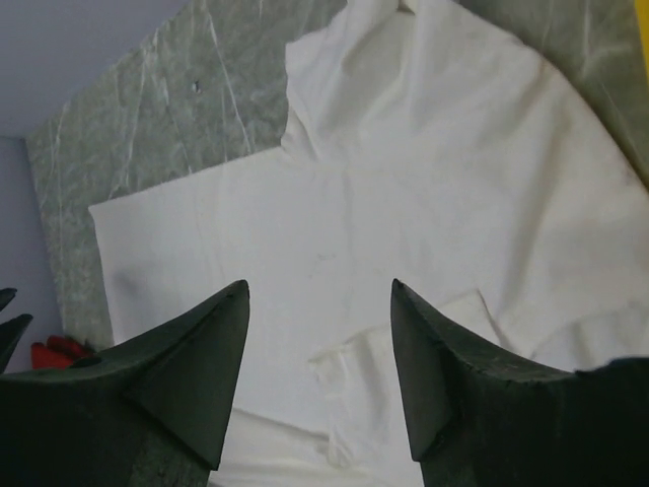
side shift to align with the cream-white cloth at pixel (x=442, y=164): 8.2 centimeters right
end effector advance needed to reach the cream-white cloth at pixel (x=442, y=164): 14.3 centimeters
